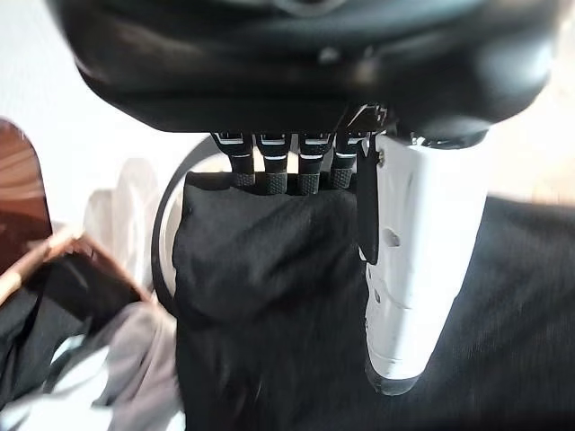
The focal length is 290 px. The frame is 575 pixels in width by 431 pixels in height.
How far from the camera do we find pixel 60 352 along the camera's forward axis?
243 millimetres

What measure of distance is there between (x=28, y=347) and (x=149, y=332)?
9.7 centimetres

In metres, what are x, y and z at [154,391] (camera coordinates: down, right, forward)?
(0.177, -0.137, 0.282)

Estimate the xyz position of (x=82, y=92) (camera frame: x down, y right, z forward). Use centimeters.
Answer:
(-28.1, -49.9, 67.6)

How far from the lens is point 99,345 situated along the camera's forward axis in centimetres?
26.7

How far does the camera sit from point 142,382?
11.03 inches

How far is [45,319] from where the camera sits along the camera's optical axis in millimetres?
242

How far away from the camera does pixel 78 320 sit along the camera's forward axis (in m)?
0.26

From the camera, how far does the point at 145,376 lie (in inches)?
11.16

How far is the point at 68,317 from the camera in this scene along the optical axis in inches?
9.93

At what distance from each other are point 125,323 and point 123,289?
0.114 feet

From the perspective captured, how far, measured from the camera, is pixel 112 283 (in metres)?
0.29

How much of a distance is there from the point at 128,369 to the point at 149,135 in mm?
730

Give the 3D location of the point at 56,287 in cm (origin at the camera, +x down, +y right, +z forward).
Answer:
(6.8, -21.4, 25.8)

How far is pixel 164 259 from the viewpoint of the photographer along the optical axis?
0.46 meters
